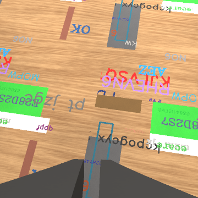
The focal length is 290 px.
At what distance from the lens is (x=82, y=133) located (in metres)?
0.243

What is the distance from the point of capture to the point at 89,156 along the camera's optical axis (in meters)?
0.233

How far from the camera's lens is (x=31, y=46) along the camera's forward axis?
0.287 metres

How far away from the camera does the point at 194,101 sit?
253 millimetres

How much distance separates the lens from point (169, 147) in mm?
234

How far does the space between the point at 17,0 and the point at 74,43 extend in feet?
0.294

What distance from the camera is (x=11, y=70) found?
275 mm

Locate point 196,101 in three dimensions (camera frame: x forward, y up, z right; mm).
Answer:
(253, -2, 85)

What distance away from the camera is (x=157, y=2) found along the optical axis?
30.8cm

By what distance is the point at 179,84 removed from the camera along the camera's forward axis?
0.261 meters

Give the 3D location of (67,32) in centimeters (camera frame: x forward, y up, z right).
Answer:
(29.4, 6.8, -3.2)

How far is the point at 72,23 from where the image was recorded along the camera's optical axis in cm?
29.9

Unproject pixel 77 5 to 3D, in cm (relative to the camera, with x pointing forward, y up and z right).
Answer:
(31.0, 10.1, -2.4)

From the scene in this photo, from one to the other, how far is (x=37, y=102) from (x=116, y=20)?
4.72 inches
